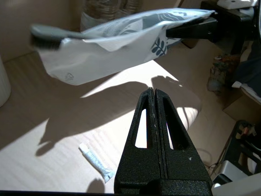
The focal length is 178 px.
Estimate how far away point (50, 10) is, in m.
0.333
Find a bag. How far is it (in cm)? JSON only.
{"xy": [94, 60], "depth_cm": 20.4}
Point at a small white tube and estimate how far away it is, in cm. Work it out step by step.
Pixel: (96, 162)
Endpoints: (79, 147), (110, 178)
Span in the image = √((110 - 79)² + (178 - 147)²) = 44 px
Physical span ≈ 7.1 cm
Distance from the camera = focal length × physical span / span in the image = 178 × 7.1 / 44 = 28.7 cm
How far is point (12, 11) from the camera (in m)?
0.282
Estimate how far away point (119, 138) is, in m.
0.324
